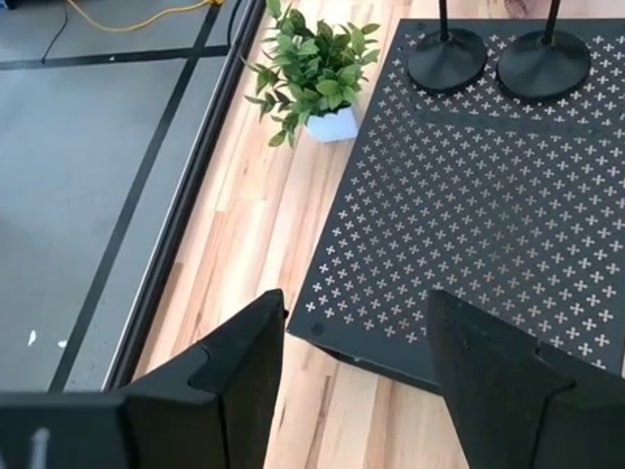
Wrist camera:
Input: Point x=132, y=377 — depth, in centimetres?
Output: 50 centimetres
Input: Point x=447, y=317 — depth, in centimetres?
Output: 9 centimetres
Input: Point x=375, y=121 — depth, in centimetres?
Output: 37 centimetres
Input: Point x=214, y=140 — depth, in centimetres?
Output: 61 centimetres
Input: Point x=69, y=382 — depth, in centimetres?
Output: 154 centimetres
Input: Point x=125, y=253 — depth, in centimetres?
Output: 171 centimetres
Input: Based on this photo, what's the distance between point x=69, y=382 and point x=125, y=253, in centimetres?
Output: 51 centimetres
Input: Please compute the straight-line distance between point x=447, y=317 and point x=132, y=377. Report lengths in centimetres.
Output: 50 centimetres
